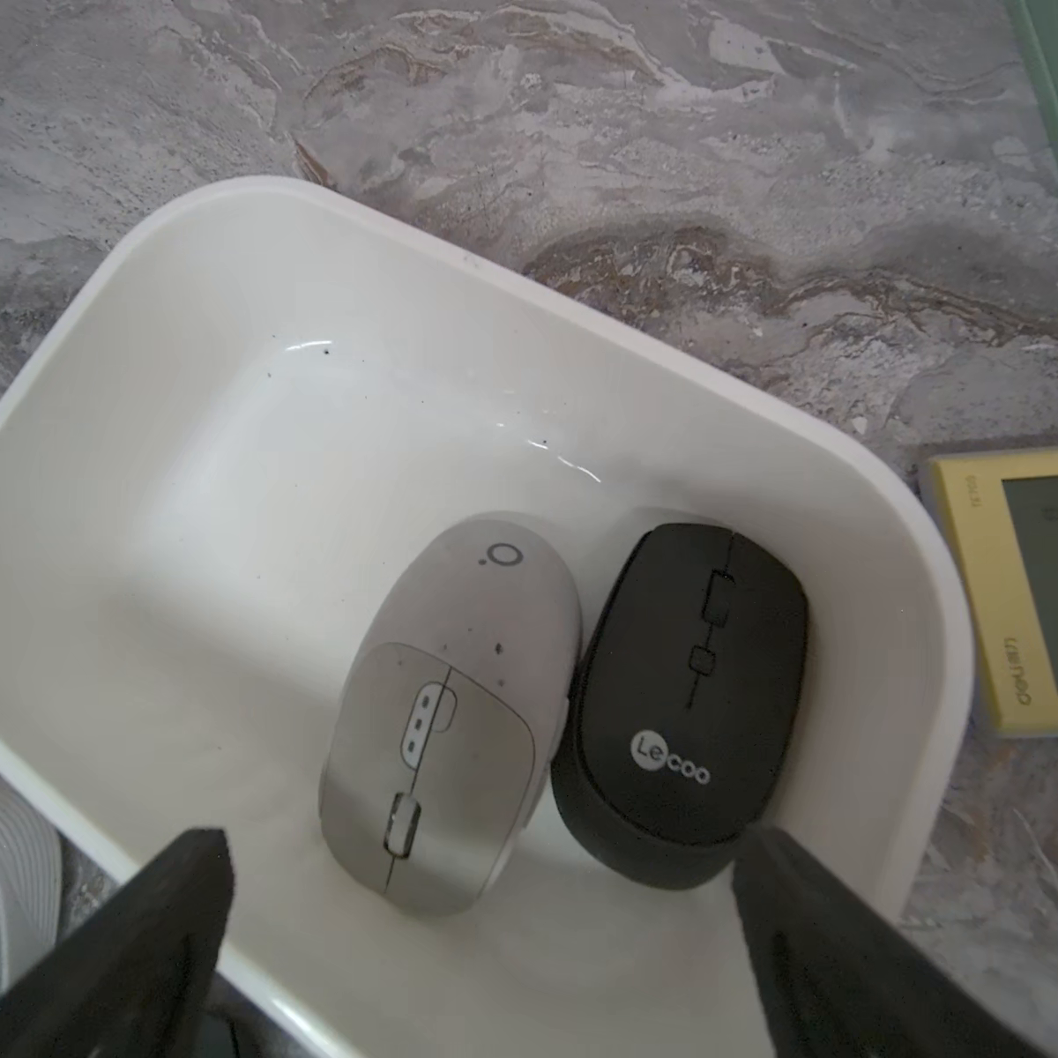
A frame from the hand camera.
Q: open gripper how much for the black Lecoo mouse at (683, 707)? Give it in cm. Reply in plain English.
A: The width of the black Lecoo mouse at (683, 707) is 6.0 cm.
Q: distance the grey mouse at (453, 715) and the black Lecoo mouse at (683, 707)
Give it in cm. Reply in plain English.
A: distance from the grey mouse at (453, 715) to the black Lecoo mouse at (683, 707) is roughly 6.3 cm
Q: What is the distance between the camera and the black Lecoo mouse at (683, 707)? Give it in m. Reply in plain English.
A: From the lens, the black Lecoo mouse at (683, 707) is about 0.162 m away.
